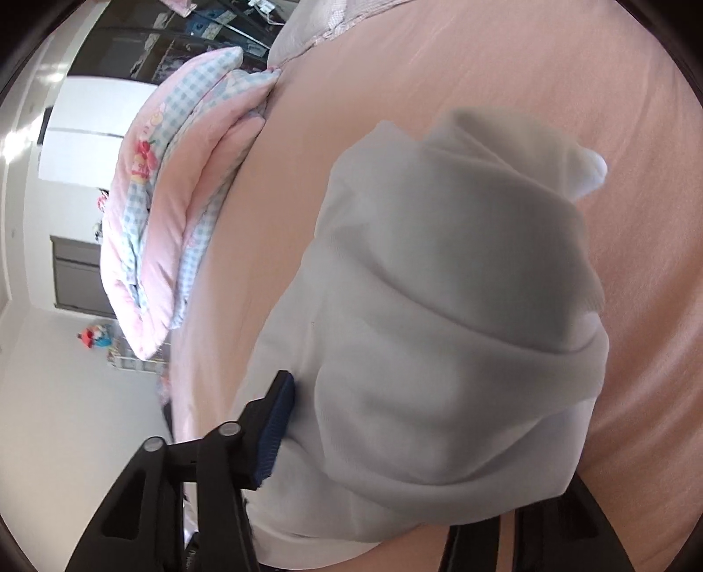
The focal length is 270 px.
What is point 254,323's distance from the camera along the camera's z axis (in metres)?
0.264

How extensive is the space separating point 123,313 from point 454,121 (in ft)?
3.111

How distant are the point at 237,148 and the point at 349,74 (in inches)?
15.08

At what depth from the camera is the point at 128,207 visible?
477 millimetres

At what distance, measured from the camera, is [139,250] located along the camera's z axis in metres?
0.584

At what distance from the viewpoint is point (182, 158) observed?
0.428 metres

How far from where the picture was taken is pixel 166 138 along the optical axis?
426 millimetres

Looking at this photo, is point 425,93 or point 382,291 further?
point 425,93

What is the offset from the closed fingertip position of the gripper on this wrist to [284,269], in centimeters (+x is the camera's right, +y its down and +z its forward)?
(-5.9, -6.8, 9.7)

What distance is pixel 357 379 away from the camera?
0.099m

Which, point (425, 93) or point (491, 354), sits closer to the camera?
point (491, 354)

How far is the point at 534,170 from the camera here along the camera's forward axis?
0.075 metres

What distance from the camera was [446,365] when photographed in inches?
3.08

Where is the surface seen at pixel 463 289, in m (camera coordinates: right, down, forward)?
(0.035, -0.005, 0.080)

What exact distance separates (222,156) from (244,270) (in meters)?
0.361

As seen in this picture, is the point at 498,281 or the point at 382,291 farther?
the point at 382,291

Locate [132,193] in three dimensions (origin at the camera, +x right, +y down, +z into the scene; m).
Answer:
(-0.549, -0.282, 0.464)

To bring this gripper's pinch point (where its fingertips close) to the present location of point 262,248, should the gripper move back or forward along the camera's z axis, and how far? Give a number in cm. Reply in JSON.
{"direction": "forward", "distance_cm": 15.3}

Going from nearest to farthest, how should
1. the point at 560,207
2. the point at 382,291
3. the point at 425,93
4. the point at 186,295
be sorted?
the point at 560,207
the point at 382,291
the point at 425,93
the point at 186,295

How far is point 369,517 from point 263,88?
0.654 metres

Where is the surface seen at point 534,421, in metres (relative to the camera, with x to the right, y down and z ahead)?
(0.056, 0.035, 0.063)

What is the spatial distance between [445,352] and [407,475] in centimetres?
4.6

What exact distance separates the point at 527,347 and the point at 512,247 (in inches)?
1.22

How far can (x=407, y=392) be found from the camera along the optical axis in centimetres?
8.5

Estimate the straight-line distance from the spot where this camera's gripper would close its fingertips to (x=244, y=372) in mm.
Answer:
190

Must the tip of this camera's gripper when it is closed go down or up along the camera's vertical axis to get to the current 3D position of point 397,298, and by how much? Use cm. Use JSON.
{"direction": "up", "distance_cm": 3.9}

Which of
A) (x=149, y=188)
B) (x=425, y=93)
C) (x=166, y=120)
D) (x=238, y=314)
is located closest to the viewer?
(x=425, y=93)
